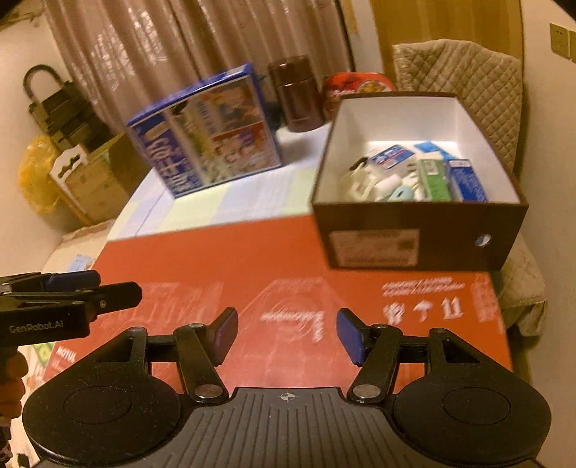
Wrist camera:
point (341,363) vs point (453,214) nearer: point (453,214)
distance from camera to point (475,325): 247 mm
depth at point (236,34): 1165 mm
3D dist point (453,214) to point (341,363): 198 mm
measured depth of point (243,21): 1090 mm
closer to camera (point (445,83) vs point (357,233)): point (357,233)
